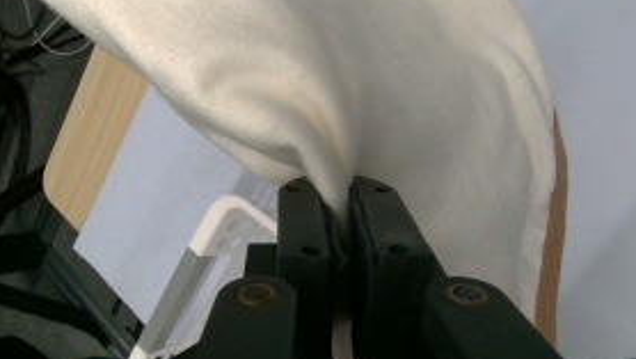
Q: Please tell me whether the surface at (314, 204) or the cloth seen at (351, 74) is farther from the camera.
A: The cloth seen at (351, 74)
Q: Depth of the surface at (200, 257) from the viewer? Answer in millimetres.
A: 289 mm
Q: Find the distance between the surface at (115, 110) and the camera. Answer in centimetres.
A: 44.4 cm
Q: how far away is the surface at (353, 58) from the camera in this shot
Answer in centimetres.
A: 12.6 cm
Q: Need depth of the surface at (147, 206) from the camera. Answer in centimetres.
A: 40.3 cm
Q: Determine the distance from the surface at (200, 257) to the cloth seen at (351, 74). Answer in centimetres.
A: 19.8 cm
